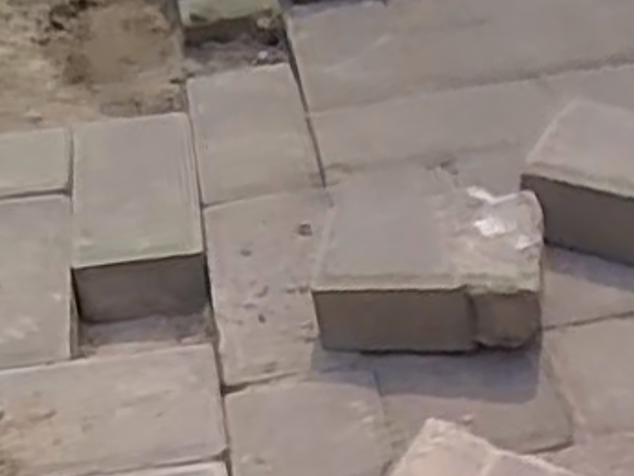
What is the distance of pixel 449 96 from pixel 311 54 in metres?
0.13

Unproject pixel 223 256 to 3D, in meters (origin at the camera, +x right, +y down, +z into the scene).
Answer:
(-0.070, 0.014, 0.847)

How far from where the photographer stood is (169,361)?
29.98 inches

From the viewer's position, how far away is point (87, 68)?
3.852ft

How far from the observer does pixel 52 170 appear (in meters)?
0.94

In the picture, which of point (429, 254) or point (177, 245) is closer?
point (429, 254)

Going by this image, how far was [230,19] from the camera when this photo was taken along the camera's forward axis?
1.14 meters

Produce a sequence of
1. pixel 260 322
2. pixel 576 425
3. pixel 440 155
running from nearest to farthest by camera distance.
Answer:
pixel 576 425 < pixel 260 322 < pixel 440 155

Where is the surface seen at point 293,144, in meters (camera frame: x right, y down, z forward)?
(-0.020, -0.077, 0.942)

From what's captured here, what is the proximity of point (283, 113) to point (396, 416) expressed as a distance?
0.35 meters

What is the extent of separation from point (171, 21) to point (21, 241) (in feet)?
1.38

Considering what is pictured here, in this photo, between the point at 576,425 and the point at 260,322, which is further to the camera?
the point at 260,322

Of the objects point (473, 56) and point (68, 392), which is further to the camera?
point (473, 56)

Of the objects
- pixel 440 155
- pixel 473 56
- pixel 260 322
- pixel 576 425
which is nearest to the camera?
pixel 576 425

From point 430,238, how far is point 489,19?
0.42m

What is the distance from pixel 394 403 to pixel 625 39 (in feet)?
1.57

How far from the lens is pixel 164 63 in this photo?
3.801 feet

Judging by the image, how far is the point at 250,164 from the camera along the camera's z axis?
3.030 feet

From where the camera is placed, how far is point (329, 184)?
2.980ft

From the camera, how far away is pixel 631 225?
2.626 feet

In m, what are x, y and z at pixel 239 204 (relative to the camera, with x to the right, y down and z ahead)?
(-0.060, -0.026, 0.889)

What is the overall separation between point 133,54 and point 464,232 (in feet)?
1.84

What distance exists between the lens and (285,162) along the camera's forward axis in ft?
3.03
